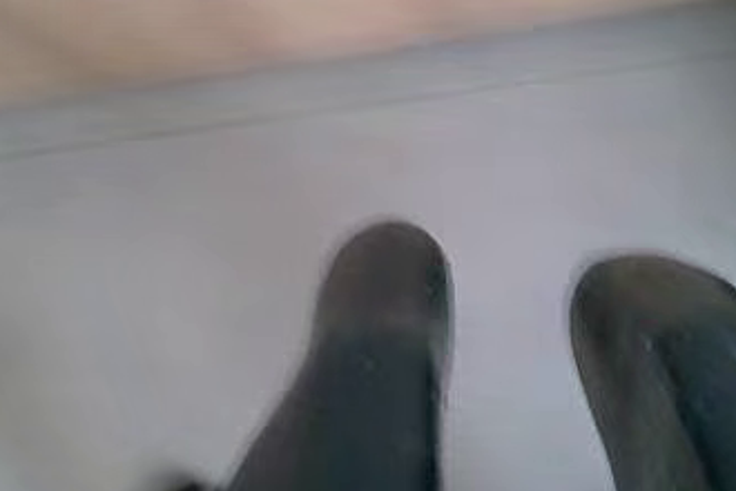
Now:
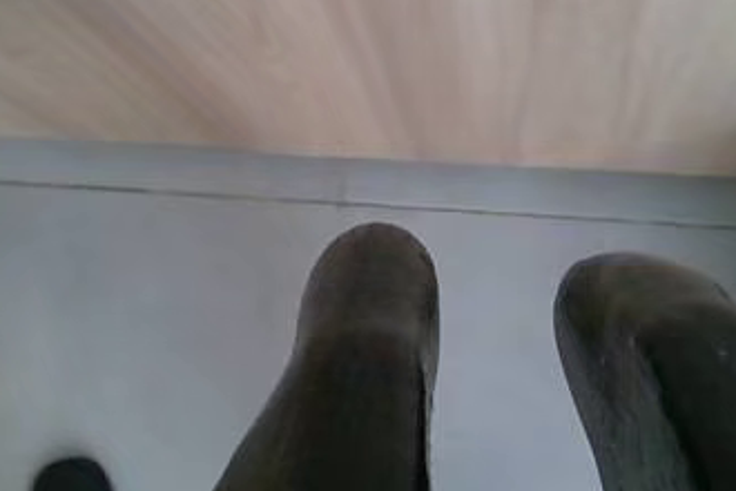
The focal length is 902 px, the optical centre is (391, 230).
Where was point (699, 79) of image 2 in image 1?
out of view
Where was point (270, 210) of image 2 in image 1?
[310, 122]
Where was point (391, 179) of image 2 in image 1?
[421, 69]
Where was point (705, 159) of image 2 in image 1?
out of view
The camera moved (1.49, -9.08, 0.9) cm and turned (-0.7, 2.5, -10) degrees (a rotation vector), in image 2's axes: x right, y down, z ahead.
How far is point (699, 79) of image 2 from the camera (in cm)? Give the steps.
In image 1: out of view, so can't triangulate
Depth ≈ 42.4 cm
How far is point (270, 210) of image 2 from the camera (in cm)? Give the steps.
In image 1: (310, 122)
Lens distortion: small
With the camera's turn undone = (310, 122) rotated by (0.7, -2.5, 10) degrees = (291, 94)
Parallax in y = 94 − 210 = -116 px
Pixels from centre = 94 − 230 = -136 px
Depth = (focal length × move down − pixels from centre × move ahead) ÷ parallax = (902 × (-9.08) − (-136) × 0.9) ÷ (-116) = (-8190.16 − (-122.4)) ÷ (-116) = -8067.76 ÷ (-116) = 69.5 cm
